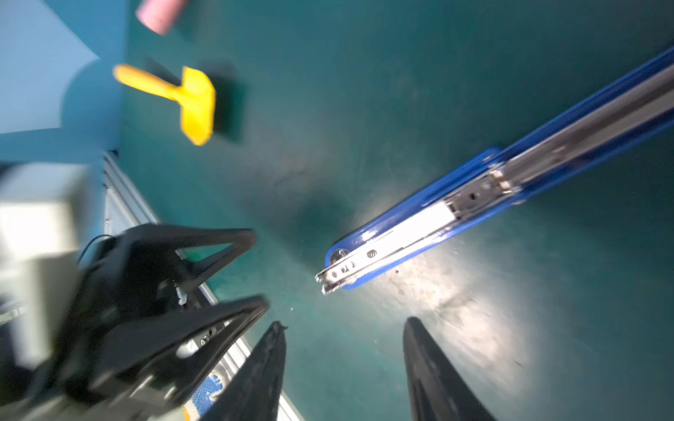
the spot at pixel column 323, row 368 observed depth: 25.2 cm.
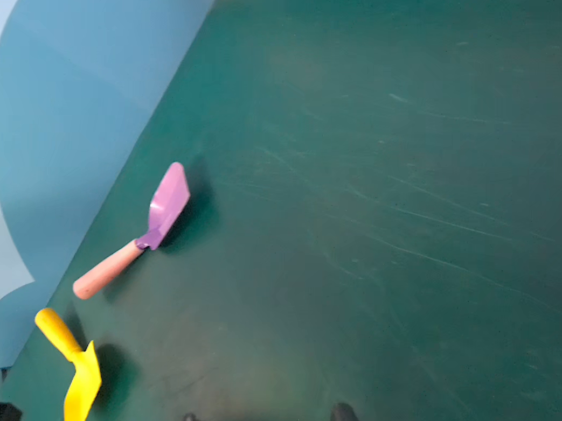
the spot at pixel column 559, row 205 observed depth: 18.7 cm.
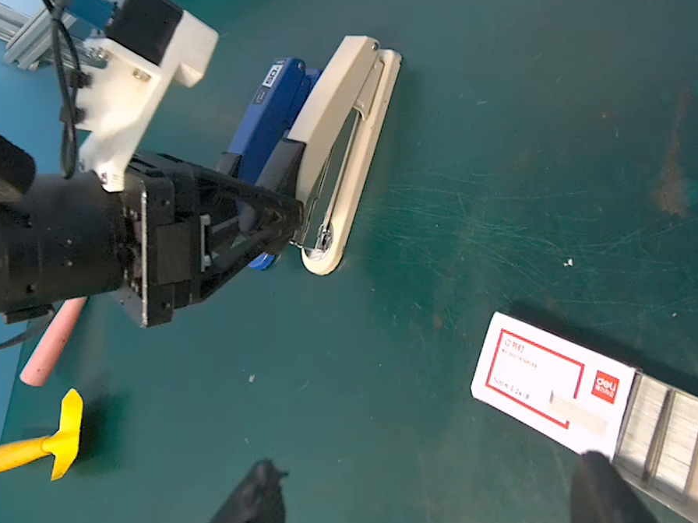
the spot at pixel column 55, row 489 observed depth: 59.8 cm.
